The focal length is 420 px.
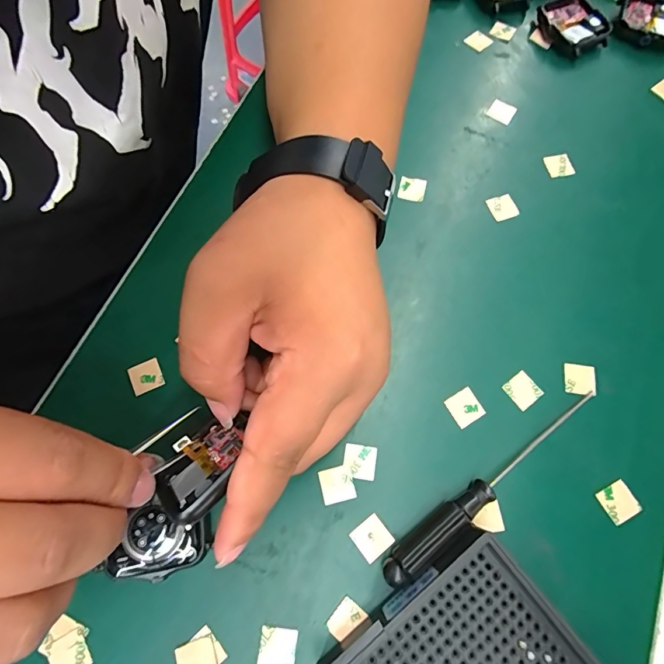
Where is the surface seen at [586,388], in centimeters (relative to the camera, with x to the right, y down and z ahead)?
(12.9, 2.8, 21.3)

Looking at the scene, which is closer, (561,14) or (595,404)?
(595,404)

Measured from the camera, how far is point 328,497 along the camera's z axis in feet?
0.640

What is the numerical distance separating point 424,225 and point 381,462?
0.138m

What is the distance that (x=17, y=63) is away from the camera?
0.173 metres

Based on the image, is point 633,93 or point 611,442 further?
point 633,93

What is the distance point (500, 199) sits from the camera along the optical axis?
25.0 cm

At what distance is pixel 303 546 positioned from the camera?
0.616 ft

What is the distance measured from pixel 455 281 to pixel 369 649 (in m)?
0.180

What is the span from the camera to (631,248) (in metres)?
0.239

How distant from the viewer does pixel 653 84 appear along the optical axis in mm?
286

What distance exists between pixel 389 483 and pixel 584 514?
9.2cm

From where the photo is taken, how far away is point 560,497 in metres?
0.198

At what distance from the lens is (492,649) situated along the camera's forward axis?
166 millimetres

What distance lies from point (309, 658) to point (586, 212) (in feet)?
0.895

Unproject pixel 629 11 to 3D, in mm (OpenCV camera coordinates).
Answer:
(206, -223, 292)

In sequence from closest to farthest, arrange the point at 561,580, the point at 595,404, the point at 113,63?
the point at 113,63, the point at 561,580, the point at 595,404

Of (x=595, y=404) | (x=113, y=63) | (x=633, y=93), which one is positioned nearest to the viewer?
(x=113, y=63)

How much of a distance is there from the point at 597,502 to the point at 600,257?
0.132 m

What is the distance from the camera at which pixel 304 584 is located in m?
0.183

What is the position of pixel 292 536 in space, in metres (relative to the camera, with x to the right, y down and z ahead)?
(-0.018, 0.093, 0.189)

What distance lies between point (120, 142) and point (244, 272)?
10.2 centimetres
